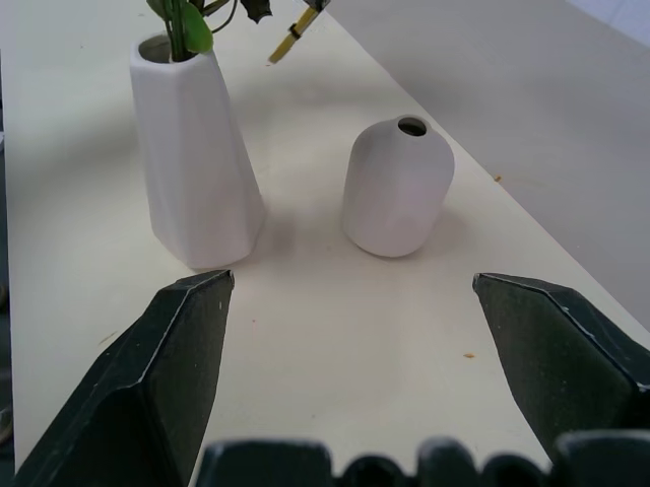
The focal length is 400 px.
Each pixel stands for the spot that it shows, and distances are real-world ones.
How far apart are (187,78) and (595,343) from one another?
0.195 metres

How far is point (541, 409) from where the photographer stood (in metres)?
0.076

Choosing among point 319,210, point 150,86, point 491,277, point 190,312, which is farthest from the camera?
point 319,210

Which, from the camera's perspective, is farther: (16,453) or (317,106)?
(317,106)

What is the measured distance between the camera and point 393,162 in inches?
9.88

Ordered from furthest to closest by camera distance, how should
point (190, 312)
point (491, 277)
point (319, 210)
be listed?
point (319, 210) → point (491, 277) → point (190, 312)

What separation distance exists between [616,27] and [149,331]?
720mm

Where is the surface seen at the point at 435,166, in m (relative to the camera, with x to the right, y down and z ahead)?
(0.073, -0.048, 0.253)

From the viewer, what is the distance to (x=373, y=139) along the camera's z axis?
0.842 ft

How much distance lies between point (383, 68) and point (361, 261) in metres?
0.284

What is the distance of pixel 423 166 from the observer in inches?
9.88

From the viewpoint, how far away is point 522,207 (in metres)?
0.349

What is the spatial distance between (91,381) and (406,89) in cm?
45.5

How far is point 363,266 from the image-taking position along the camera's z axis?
298mm

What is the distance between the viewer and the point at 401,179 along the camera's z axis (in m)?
0.254

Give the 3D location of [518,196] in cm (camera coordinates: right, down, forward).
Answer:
(17.7, -4.2, 35.8)

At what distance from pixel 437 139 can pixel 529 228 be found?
140 millimetres

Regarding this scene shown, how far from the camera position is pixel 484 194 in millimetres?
356

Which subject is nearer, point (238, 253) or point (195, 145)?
point (195, 145)

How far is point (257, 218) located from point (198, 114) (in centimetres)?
9.2

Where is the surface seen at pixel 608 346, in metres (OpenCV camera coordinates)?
(0.045, 0.016, 0.063)

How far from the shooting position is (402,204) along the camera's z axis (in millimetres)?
265

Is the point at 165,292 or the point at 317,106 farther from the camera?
the point at 317,106
